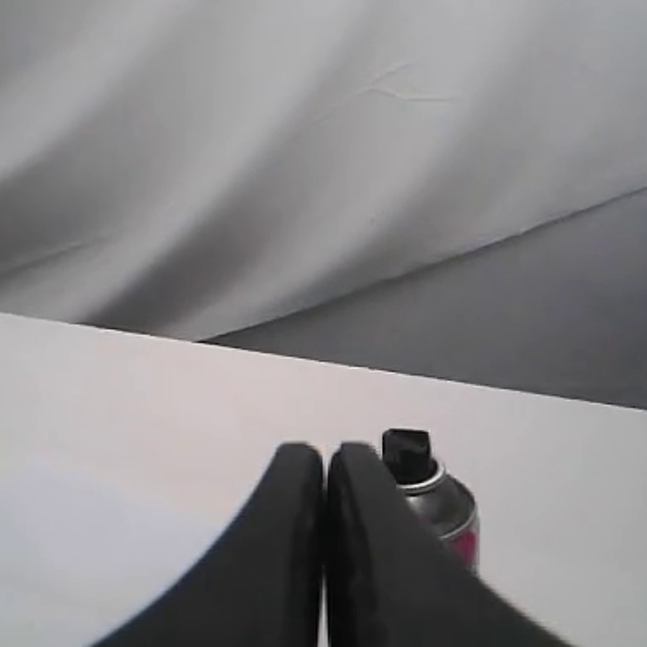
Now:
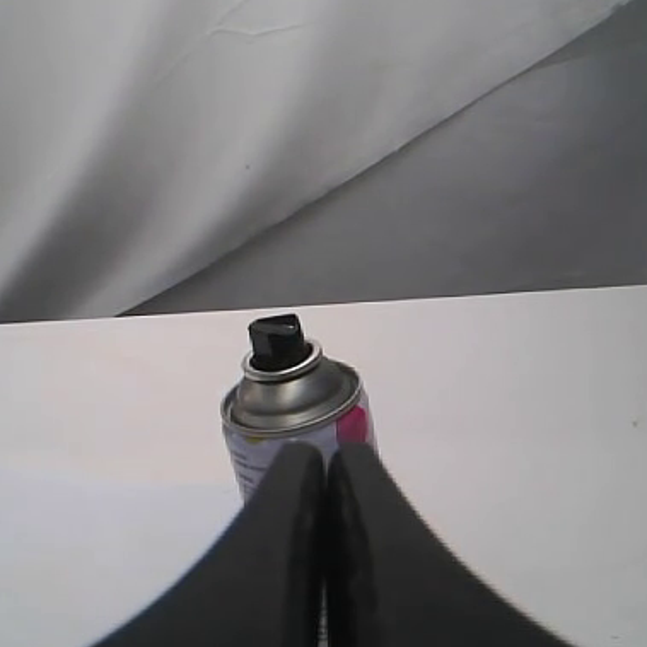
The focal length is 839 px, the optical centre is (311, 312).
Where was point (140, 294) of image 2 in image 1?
[242, 321]
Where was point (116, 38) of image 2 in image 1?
[274, 82]
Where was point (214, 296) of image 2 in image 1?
[314, 336]
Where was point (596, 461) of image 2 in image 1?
out of view
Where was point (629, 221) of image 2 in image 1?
out of view
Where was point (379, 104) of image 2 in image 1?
[513, 187]
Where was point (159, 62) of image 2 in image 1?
[309, 110]
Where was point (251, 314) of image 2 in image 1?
[354, 373]
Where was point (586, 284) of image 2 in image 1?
out of view
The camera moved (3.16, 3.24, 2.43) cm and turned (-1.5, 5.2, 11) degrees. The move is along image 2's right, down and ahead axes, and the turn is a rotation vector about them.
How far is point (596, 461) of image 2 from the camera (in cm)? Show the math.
Same point in image 1: out of view, so can't triangulate
Estimated depth ≈ 47.5 cm
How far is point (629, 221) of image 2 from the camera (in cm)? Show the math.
Same point in image 1: out of view, so can't triangulate
Estimated depth ≈ 94.5 cm
